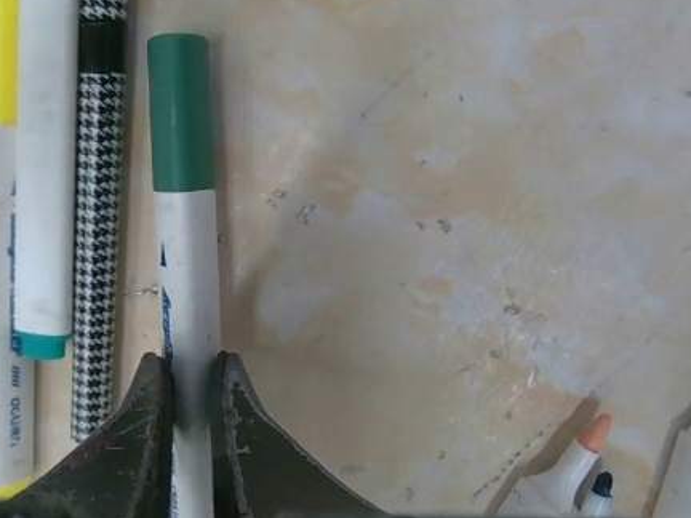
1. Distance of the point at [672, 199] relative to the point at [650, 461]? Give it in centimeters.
About 5.4 cm, straight-line.
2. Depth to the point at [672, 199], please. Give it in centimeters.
Looks like 14.5 cm.
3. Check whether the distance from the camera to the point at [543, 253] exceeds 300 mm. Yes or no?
no
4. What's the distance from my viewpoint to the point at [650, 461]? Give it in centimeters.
Maybe 15.5 cm.
